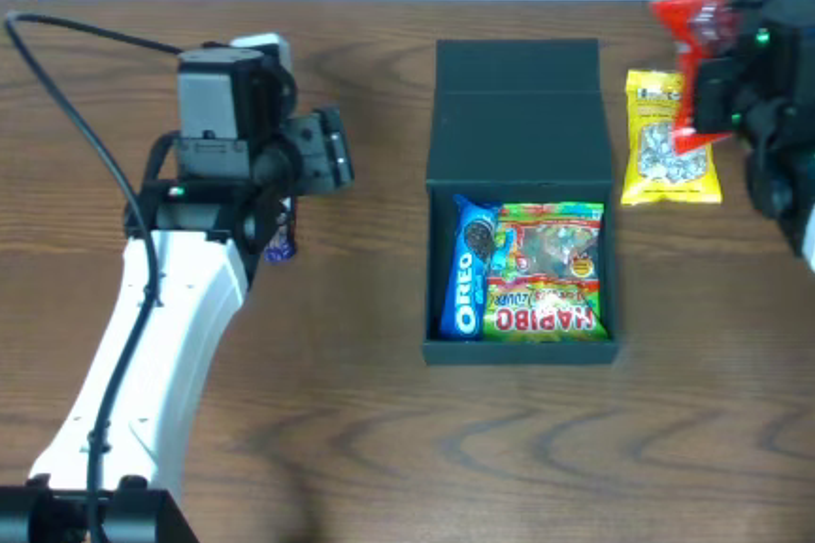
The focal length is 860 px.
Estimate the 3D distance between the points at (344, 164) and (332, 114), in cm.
4.3
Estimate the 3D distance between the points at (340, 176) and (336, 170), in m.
0.011
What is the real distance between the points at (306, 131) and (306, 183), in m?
0.045
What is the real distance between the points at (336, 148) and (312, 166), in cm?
2.9
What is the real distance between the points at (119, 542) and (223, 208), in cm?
22.5
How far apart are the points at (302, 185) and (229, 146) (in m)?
0.140
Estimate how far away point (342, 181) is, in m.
0.746
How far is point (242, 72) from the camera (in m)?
0.589
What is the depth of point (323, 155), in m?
0.715
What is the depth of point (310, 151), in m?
0.714
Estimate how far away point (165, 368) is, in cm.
47.2
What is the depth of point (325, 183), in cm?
72.6
